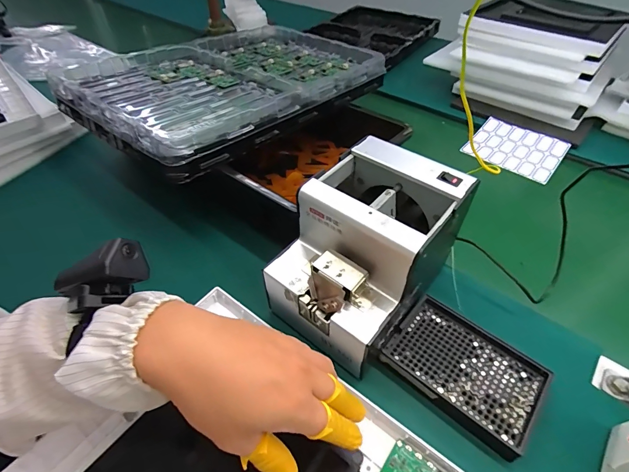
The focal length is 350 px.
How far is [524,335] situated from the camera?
0.393 m

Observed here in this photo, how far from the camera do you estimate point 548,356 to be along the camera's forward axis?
37.5 centimetres

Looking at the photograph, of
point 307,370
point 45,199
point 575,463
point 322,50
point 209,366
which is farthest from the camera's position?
point 322,50

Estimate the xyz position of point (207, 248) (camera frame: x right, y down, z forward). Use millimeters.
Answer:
(-150, 17, 487)

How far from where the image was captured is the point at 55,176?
63.0 centimetres

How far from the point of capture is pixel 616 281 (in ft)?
2.364

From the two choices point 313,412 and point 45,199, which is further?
point 45,199

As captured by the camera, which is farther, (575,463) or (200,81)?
(200,81)

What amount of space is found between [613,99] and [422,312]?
66.3cm

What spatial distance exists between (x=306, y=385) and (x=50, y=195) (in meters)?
0.629

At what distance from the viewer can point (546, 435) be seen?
1.035 ft

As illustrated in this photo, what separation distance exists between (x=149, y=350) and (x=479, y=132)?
71.2 cm

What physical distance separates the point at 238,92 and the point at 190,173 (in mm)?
240

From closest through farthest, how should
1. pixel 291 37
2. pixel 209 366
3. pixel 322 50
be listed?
pixel 209 366
pixel 322 50
pixel 291 37

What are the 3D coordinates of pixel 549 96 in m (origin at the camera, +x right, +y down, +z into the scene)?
(0.478, -0.283, 0.705)

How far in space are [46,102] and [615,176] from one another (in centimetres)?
111.5

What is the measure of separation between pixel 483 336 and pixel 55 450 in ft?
1.351

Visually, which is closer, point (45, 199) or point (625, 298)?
point (45, 199)

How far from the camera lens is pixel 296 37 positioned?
0.873 meters

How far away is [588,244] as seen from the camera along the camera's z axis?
0.731 m

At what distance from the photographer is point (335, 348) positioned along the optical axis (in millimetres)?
338

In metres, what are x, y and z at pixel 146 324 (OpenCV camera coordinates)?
(-0.105, 0.055, 0.217)

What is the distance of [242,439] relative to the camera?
0.720ft
